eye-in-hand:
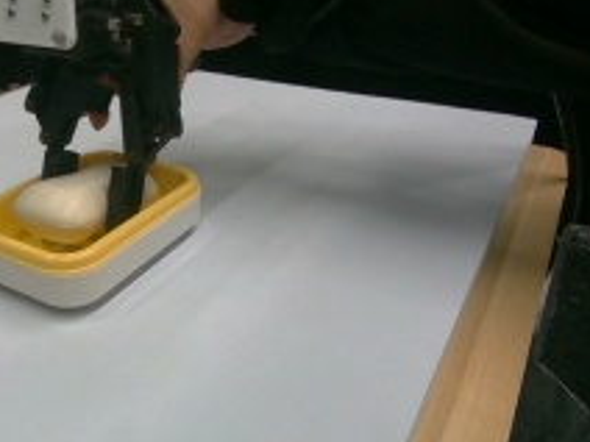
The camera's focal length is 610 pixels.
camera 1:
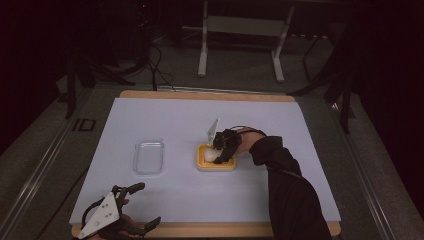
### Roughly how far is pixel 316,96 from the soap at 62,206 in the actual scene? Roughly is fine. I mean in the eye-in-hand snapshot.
16 inches

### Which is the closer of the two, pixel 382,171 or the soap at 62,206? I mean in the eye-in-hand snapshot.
the soap at 62,206

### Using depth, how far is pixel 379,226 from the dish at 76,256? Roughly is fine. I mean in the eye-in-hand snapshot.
8 inches

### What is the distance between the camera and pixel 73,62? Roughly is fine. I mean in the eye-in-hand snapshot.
13 inches

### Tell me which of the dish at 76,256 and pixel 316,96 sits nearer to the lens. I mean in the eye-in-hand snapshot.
the dish at 76,256

